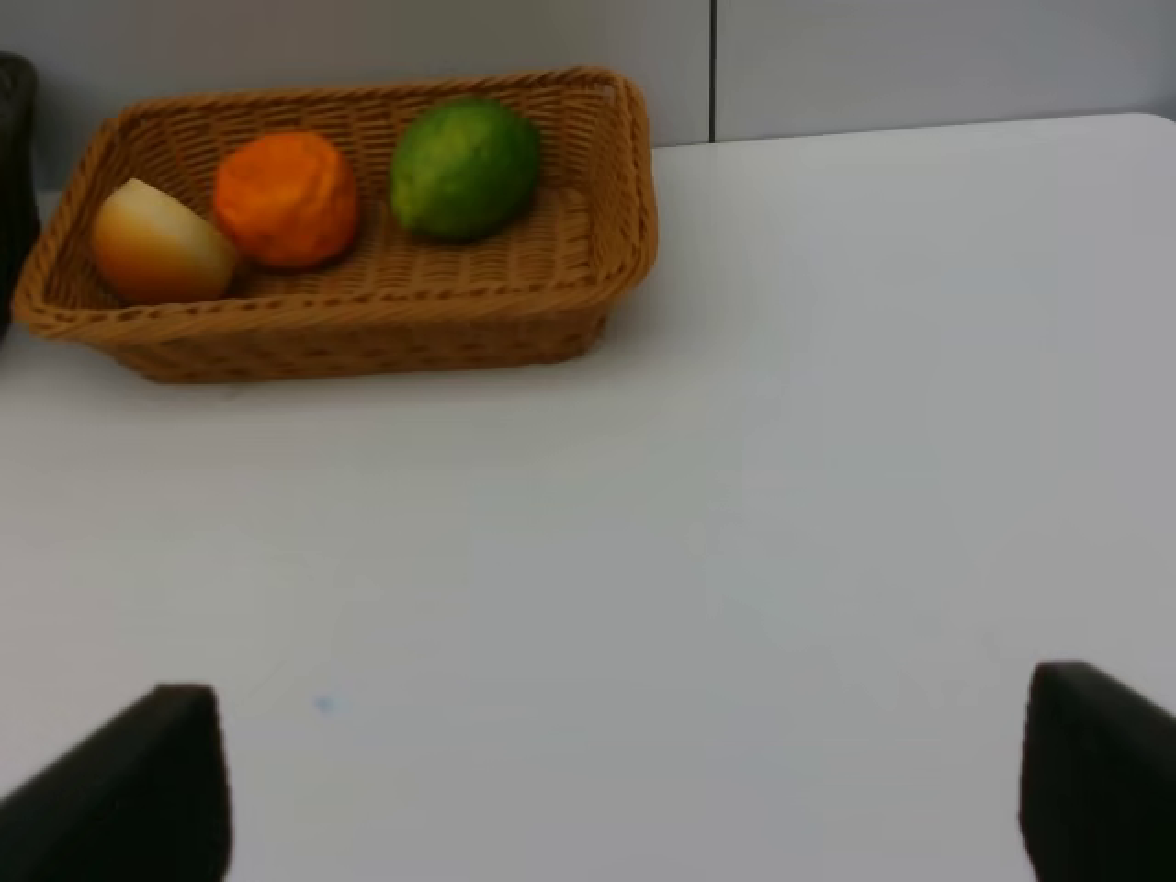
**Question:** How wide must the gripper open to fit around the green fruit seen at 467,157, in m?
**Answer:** 0.080 metres

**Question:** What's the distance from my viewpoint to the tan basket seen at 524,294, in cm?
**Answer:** 49.0 centimetres

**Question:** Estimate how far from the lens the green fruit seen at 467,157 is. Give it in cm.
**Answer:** 58.0 centimetres

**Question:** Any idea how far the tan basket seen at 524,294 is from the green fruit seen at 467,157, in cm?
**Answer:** 12.8 centimetres

